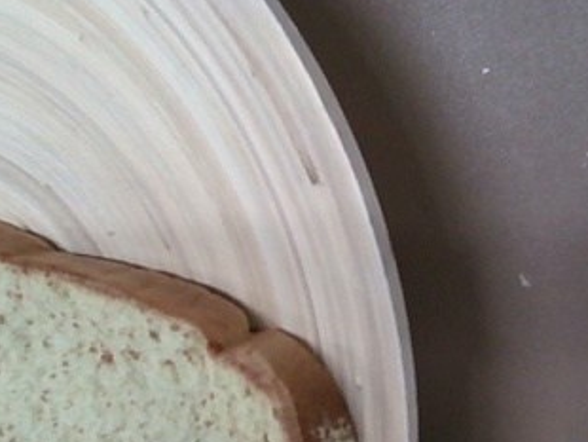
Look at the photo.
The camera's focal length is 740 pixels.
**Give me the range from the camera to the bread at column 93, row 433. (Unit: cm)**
approximately 17.9 centimetres

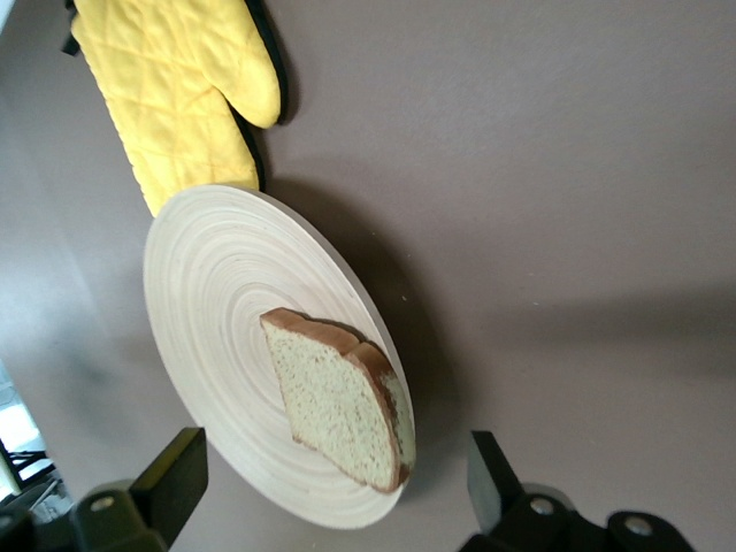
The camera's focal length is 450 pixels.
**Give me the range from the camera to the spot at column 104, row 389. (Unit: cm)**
approximately 73.5 centimetres

